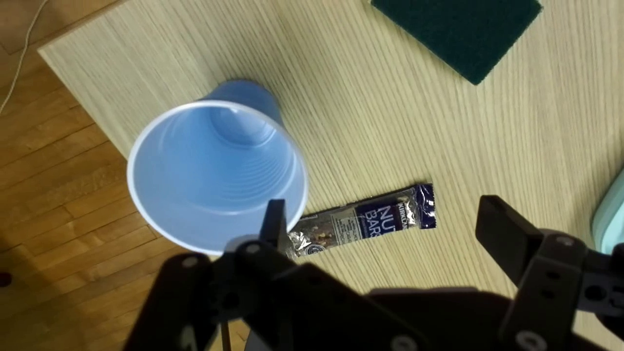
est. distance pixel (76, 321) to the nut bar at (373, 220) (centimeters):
145.4
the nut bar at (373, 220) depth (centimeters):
32.7
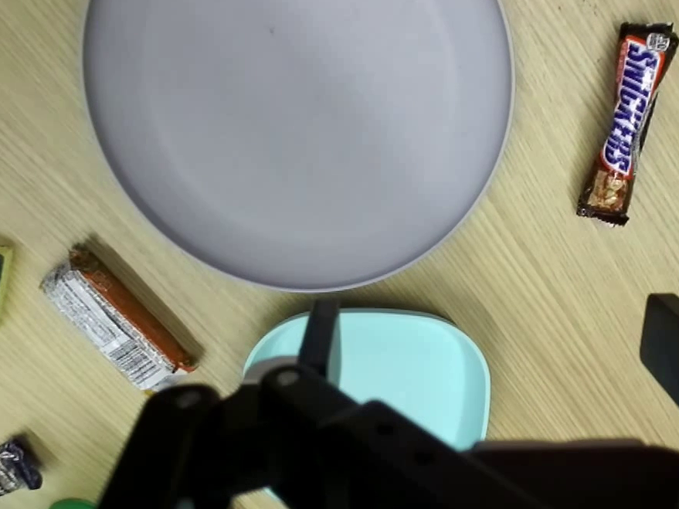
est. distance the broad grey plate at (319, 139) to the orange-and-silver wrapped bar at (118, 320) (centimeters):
18.8
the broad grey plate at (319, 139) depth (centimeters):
37.6
